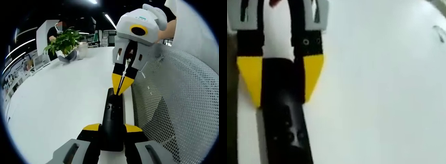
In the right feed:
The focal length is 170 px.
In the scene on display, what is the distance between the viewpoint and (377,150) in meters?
0.183

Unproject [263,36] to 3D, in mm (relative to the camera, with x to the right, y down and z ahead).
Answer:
(-57, -38, 126)

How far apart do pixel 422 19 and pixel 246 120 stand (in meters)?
0.663

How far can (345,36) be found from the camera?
0.268m

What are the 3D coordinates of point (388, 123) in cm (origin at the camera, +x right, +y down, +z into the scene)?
(6.8, 5.2, 21.0)

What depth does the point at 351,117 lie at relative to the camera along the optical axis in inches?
7.47

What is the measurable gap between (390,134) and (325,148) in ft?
0.301

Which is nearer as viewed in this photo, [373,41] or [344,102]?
[344,102]

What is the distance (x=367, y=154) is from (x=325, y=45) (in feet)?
0.494

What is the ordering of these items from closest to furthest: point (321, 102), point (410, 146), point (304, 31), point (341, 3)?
point (304, 31) → point (321, 102) → point (410, 146) → point (341, 3)

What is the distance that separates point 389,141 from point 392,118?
34 millimetres

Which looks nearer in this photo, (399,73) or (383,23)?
(399,73)

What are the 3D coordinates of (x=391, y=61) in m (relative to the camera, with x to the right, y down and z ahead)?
(0.097, -0.035, 0.287)

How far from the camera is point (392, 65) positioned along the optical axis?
11.19 inches

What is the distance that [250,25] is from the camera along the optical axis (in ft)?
0.378

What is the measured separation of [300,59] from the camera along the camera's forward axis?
0.146 m

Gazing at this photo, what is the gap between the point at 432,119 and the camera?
0.264m

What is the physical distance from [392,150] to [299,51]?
0.158 metres

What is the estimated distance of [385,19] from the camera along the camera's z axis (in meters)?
0.381

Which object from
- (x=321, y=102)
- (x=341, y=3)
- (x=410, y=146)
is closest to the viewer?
(x=321, y=102)

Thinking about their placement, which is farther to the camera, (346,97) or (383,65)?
(383,65)

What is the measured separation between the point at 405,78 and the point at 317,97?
6.87 inches

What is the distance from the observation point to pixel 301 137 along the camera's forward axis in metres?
0.134
